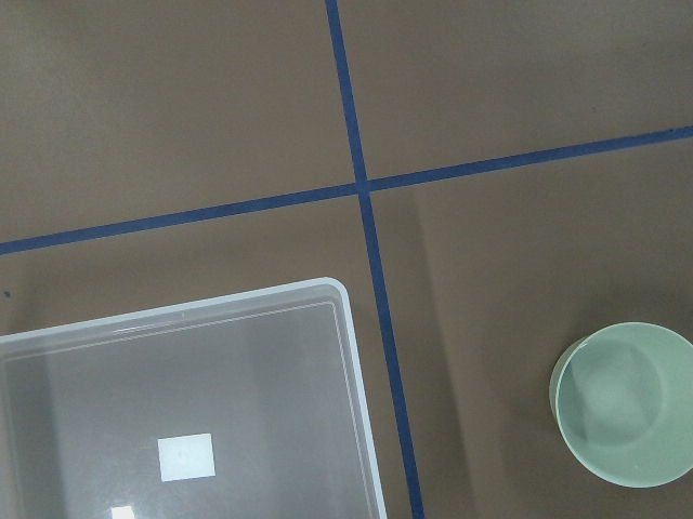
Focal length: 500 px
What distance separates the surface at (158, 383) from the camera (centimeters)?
41.9

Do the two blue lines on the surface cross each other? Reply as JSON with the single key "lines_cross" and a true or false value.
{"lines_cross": true}

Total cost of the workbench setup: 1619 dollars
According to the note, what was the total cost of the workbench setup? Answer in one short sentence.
The workbench setup cost 1619 dollars in total.

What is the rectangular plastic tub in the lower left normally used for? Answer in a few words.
Storing or holding things

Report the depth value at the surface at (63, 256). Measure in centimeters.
43.0

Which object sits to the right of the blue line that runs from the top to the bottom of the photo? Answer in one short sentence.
A round, pale green cup or bowl sits to the right of the line.

